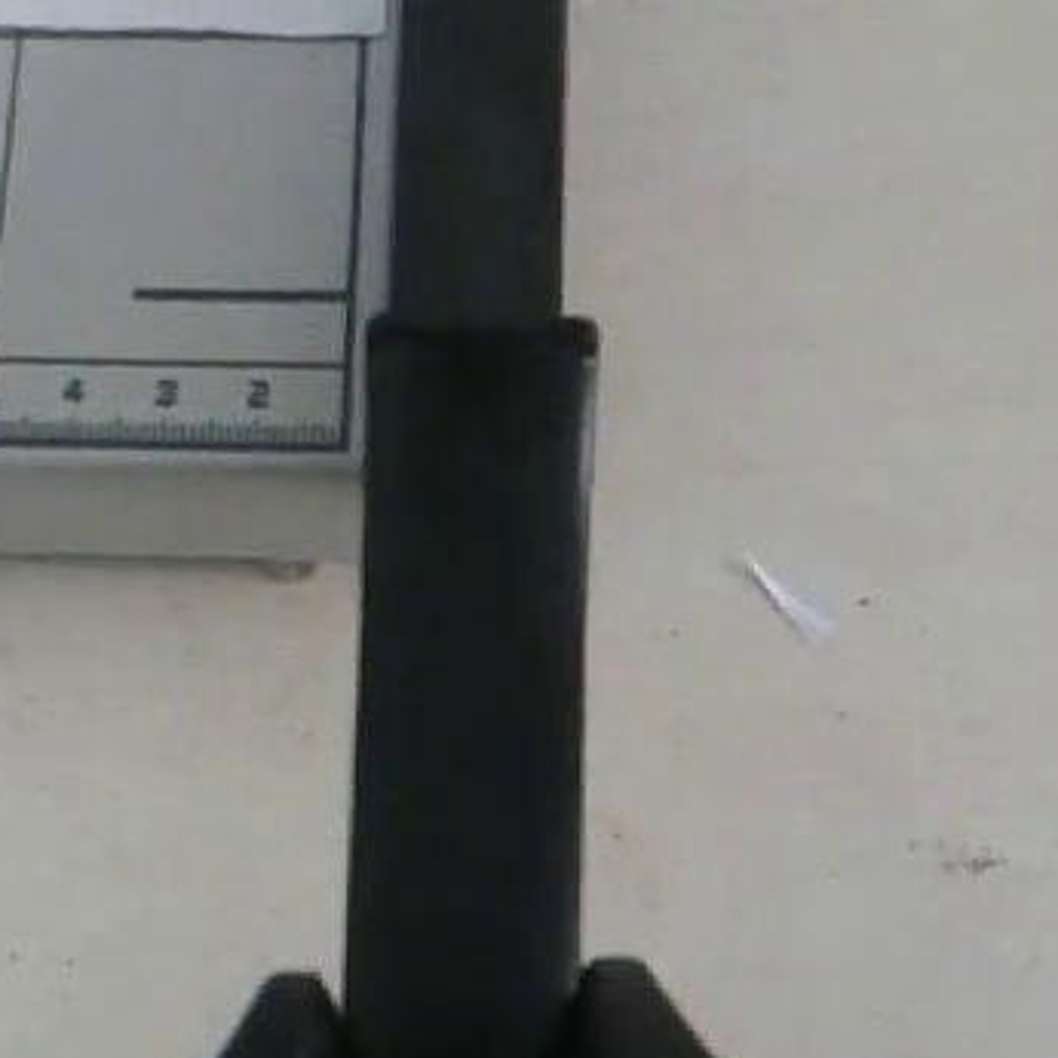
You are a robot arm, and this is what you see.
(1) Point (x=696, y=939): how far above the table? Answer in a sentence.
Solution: Its height is 0.0 inches.
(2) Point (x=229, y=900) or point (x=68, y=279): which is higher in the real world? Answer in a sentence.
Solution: It's point (x=68, y=279).
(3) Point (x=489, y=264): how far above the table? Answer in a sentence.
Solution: It's 3.3 inches up.
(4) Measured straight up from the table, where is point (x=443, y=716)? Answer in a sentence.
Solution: It's 3.2 inches up.
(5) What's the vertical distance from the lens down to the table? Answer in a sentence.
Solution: It's 7.3 inches up.
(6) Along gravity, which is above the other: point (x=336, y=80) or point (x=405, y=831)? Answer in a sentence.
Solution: Point (x=405, y=831) is higher.
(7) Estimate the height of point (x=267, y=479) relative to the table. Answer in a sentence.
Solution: It's 1.4 inches up.
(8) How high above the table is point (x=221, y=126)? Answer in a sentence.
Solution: It's 1.5 inches up.
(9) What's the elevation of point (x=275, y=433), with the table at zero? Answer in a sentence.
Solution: It's 1.5 inches up.
